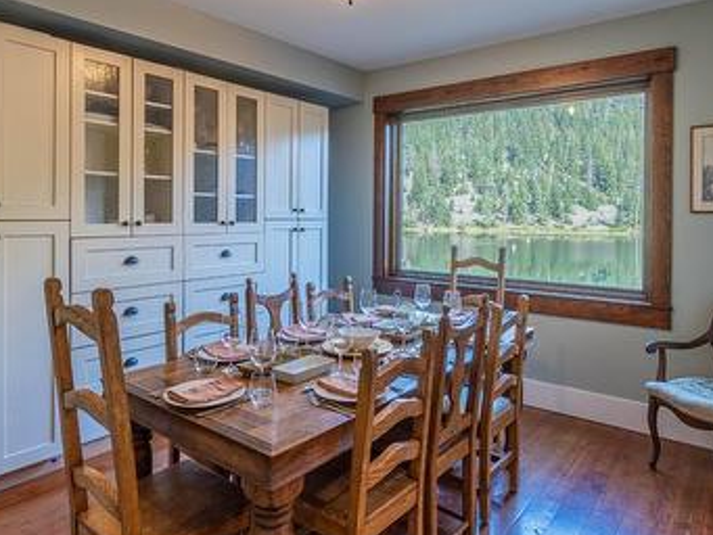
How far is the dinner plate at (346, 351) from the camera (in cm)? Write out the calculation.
Edges: (321, 347), (392, 347)
True size ≈ 30.0 cm
Size in the image = 392 - 321 = 71 px
Focal length ≈ 520 px
Depth = focal length × true size / size in the image = 520 × 30.0 / 71 = 219.7 cm
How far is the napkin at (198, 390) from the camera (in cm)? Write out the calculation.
Edges: (163, 397), (243, 384)
True size ≈ 26.3 cm
Size in the image = √((243 - 163)² + (397 - 384)²) = 81 px
Depth = focal length × true size / size in the image = 520 × 26.3 / 81 = 168.8 cm
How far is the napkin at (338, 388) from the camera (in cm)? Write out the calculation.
Edges: (314, 382), (358, 389)
True size ≈ 14.8 cm
Size in the image = √((358 - 314)² + (389 - 382)²) = 45 px
Depth = focal length × true size / size in the image = 520 × 14.8 / 45 = 171.0 cm
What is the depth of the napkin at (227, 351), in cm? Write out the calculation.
Edges: (198, 352), (249, 351)
True size ≈ 20.7 cm
Size in the image = √((249 - 198)² + (352 - 351)²) = 51 px
Depth = focal length × true size / size in the image = 520 × 20.7 / 51 = 211.1 cm
